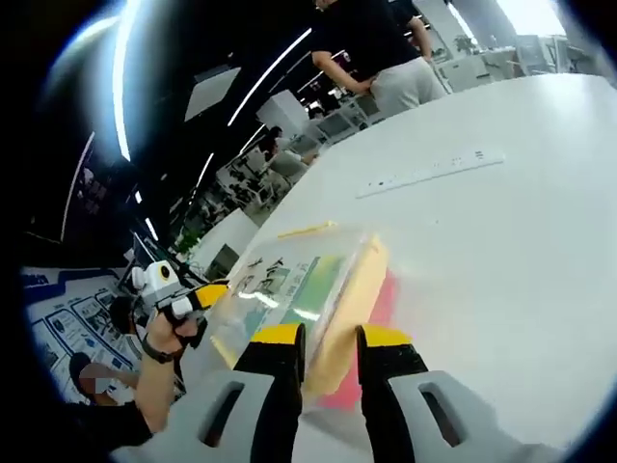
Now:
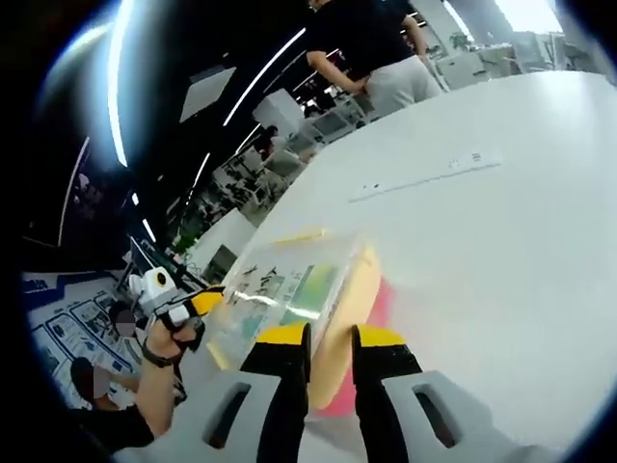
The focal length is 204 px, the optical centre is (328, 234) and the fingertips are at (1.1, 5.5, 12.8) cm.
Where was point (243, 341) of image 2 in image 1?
[246, 335]
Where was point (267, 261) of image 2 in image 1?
[273, 254]
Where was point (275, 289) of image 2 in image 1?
[280, 282]
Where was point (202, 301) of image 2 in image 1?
[206, 294]
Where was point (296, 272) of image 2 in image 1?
[302, 263]
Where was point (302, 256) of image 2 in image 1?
[308, 247]
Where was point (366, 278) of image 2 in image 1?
[372, 267]
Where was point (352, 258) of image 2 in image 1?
[361, 244]
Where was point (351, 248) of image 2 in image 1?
[360, 235]
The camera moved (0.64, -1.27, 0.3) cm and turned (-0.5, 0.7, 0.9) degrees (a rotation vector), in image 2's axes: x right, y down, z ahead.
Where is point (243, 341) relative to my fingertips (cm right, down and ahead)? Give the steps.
Same point in image 1: (246, 335)
Lens distortion: too large to triangulate
Depth by eye ~ 16.5 cm
Right of the camera ~ -8.2 cm
Down from the camera ~ 10.5 cm
From the fingertips = (right, down, depth) - fingertips = (-8.2, 10.5, 16.5) - (1.1, 5.5, 12.8) = (-9.3, 5.0, 3.7) cm
Between the fingers? no
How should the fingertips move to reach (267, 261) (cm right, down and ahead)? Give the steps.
Same point in image 1: (273, 254)
Lens distortion: too large to triangulate
Depth by eye ~ 23.7 cm
Right of the camera ~ -7.3 cm
Down from the camera ~ 3.4 cm
From the fingertips = (right, down, depth) - fingertips = (-7.3, 3.4, 23.7) - (1.1, 5.5, 12.8) = (-8.4, -2.1, 10.9) cm
Between the fingers? no
